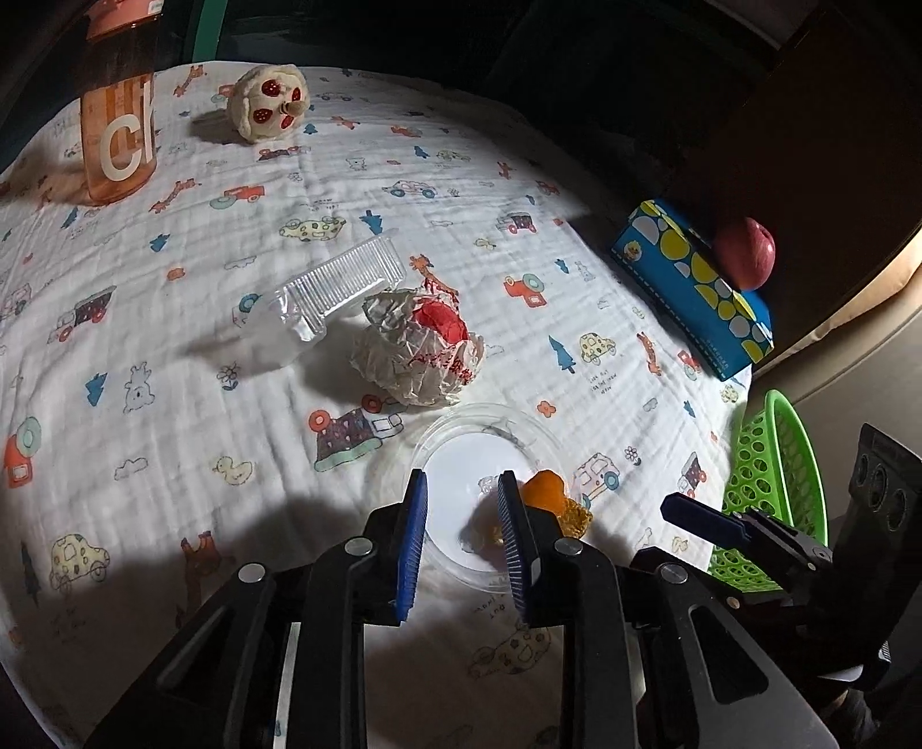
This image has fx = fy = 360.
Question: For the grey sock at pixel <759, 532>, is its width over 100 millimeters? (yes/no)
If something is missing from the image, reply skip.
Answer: skip

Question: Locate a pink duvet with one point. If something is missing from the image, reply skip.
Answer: skip

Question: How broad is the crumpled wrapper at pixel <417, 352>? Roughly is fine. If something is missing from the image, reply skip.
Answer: 60 millimeters

